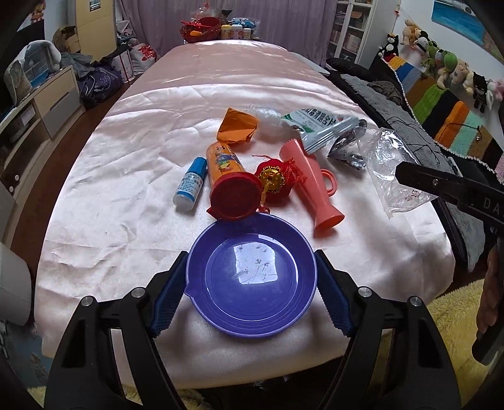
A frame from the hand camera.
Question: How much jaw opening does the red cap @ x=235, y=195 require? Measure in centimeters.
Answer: roughly 3 cm

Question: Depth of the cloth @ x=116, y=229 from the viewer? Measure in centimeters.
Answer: roughly 14 cm

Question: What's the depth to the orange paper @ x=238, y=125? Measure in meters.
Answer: roughly 0.21 m

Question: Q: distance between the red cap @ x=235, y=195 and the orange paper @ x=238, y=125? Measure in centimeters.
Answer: roughly 13 cm

